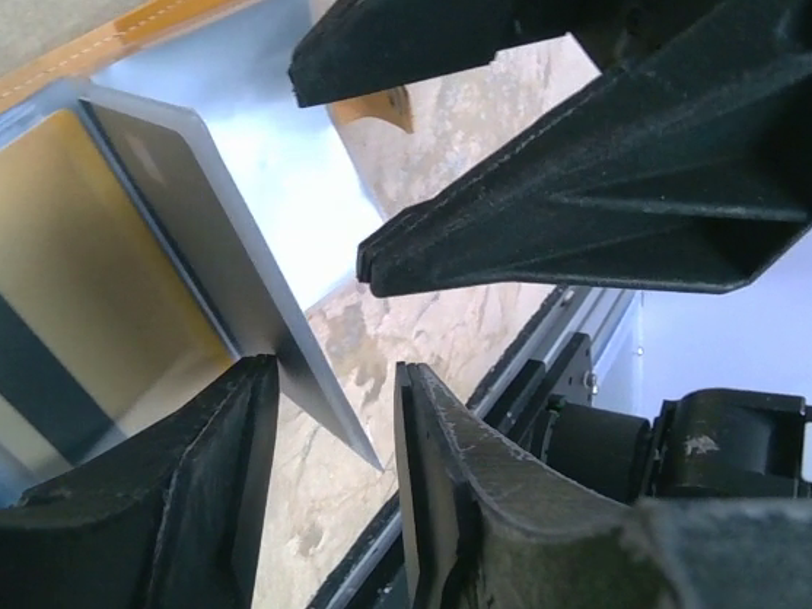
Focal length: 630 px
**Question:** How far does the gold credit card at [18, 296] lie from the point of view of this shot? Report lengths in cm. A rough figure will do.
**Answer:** 12 centimetres

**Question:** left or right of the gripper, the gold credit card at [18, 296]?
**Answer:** left

